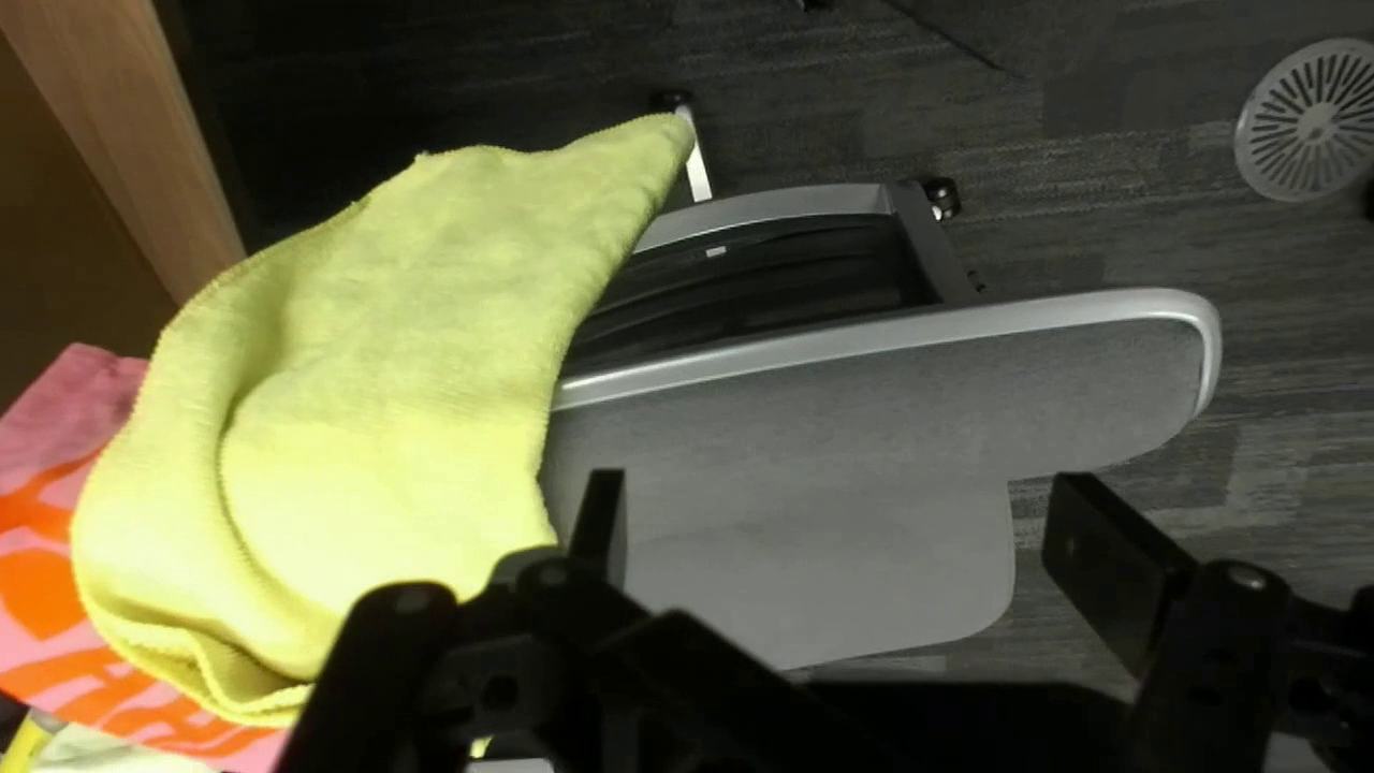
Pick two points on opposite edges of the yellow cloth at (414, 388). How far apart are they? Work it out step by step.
Actual size ≈ 20.6 cm
Edges: (89, 615), (642, 230)
Size in pixels = √((642 - 89)² + (615 - 230)²) = 674 px
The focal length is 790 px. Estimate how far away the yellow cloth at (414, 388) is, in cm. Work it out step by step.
Depth = focal length · actual size / size in pixels = 790 · 20.6 / 674 = 24.1 cm
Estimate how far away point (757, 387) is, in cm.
21.5
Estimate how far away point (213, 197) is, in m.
0.580
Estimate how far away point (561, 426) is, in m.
0.223
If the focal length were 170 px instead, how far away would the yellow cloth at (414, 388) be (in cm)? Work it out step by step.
Depth = focal length · actual size / size in pixels = 170 · 20.6 / 674 = 5.2 cm
